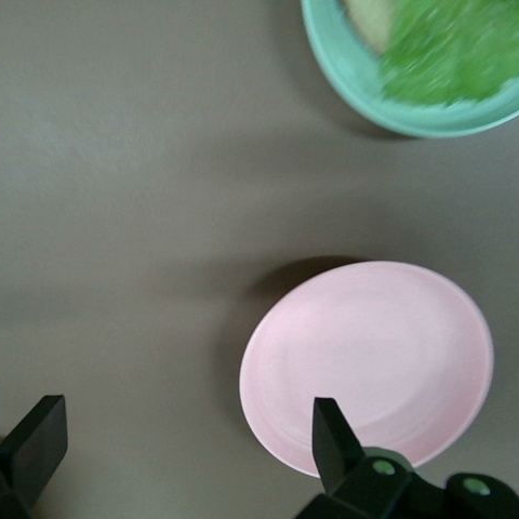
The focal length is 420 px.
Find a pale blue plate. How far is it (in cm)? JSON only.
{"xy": [349, 65], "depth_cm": 28.3}
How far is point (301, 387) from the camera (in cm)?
35.7
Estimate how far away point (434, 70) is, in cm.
27.3
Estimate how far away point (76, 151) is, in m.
0.307
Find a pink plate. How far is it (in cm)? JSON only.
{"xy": [386, 337], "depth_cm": 34.7}
